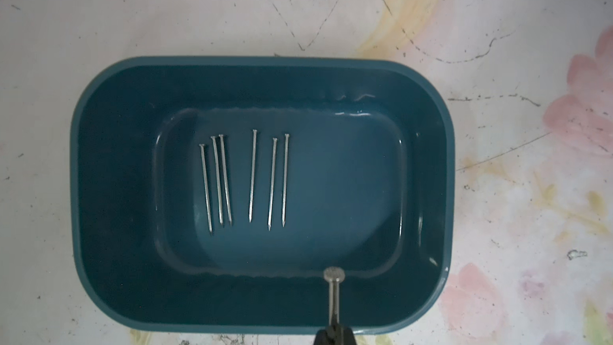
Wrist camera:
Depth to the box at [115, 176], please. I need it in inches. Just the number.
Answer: 7.6
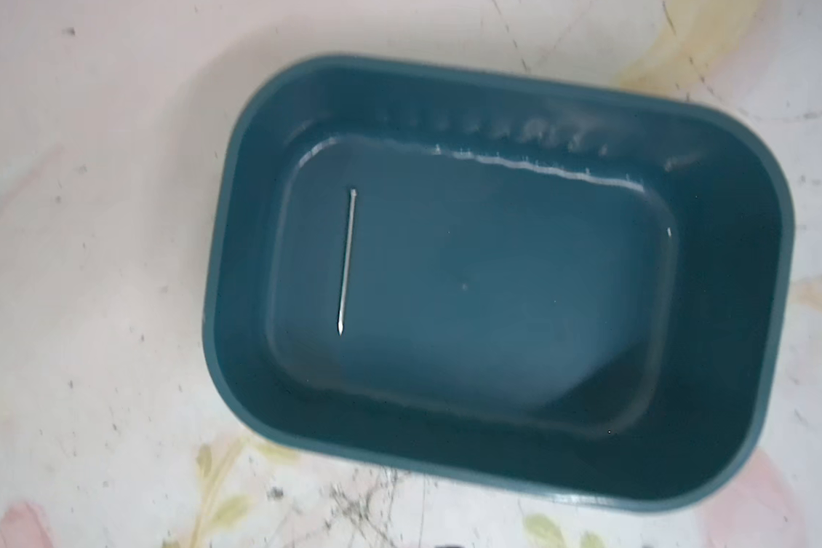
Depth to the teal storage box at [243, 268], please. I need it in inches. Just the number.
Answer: 9.5
